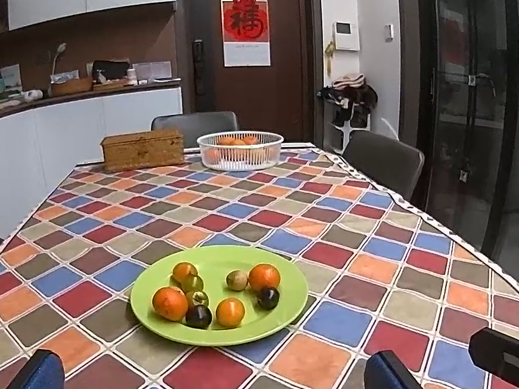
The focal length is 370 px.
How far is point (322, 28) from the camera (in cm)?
208.1
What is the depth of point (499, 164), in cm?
119.7
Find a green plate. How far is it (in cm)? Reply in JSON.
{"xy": [281, 321], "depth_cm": 38.6}
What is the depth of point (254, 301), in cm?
44.7
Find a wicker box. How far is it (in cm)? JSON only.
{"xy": [142, 149], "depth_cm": 107.7}
